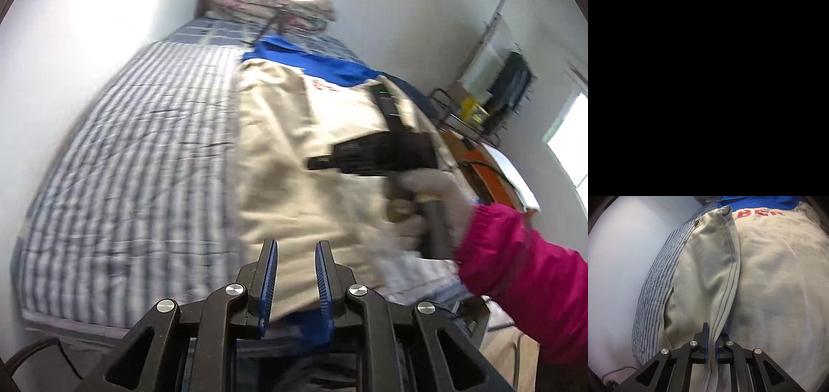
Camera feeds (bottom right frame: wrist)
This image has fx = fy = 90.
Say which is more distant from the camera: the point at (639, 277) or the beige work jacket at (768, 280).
The point at (639, 277)
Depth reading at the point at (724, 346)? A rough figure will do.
Roughly 3 inches
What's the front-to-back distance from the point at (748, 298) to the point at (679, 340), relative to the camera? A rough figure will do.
Roughly 2 inches
